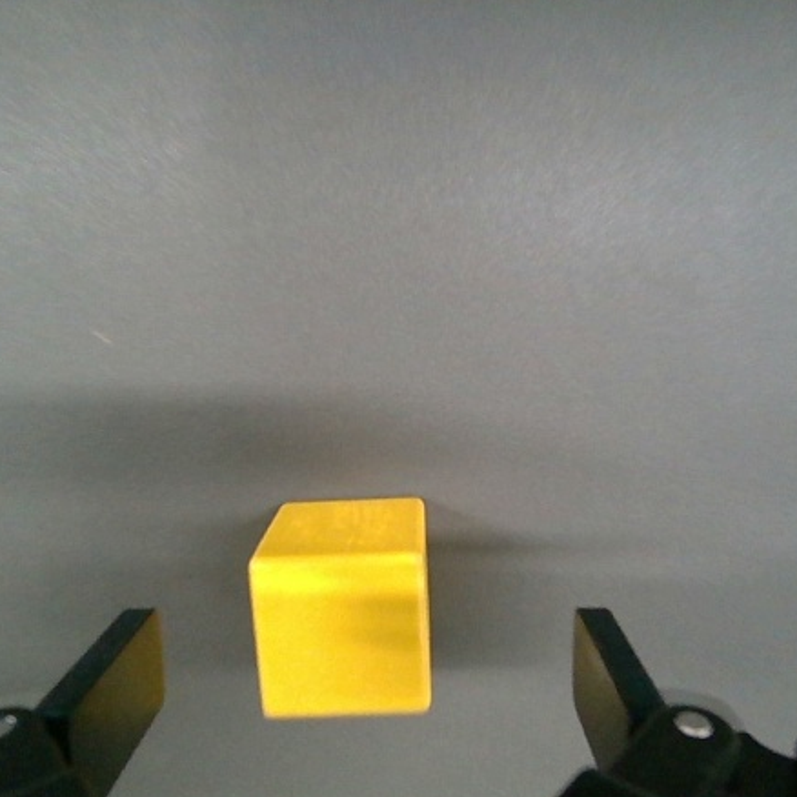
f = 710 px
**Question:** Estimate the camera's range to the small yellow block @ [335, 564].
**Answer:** 18.4 cm.

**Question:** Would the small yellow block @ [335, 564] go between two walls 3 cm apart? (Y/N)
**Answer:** N.

